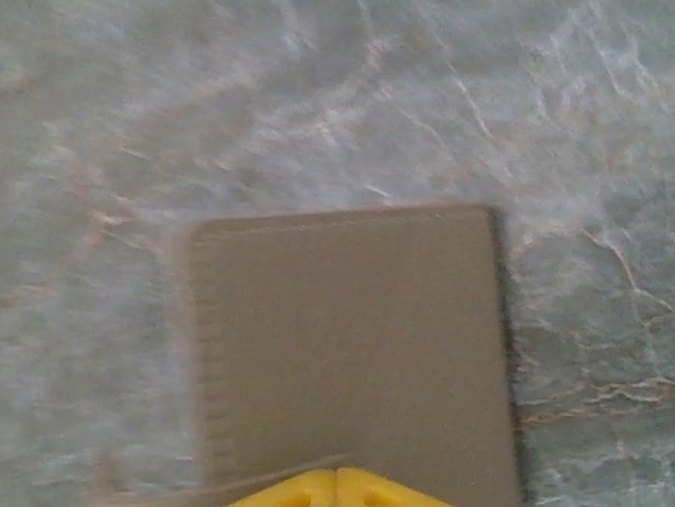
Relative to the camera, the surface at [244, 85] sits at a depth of 16.7cm.
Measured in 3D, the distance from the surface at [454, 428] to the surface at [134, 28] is 15.1cm.
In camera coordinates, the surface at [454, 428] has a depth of 12.0cm.
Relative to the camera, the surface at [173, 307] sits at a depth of 18.0cm.
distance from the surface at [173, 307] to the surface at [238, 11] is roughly 8.8cm
